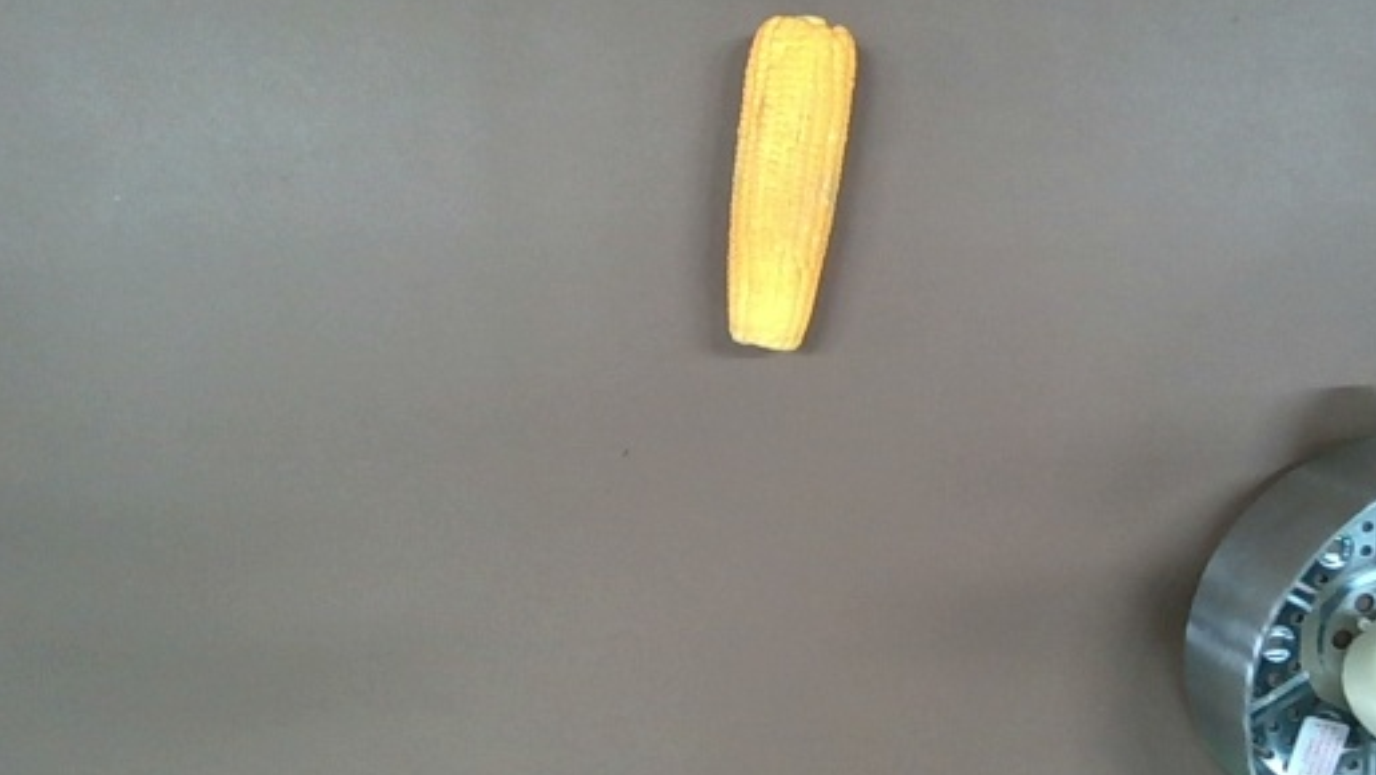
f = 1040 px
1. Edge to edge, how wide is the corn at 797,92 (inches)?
1.9 in
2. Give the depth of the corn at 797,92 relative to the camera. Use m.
0.470 m
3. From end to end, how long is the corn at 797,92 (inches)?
6.0 in
